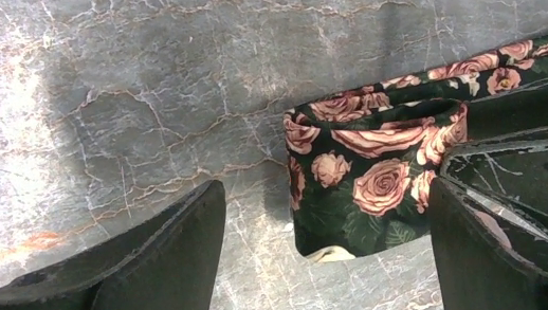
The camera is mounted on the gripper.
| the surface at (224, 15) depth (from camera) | 16.1 cm |
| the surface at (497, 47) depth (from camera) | 19.8 cm |
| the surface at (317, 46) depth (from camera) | 17.3 cm |
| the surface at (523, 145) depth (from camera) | 13.6 cm |
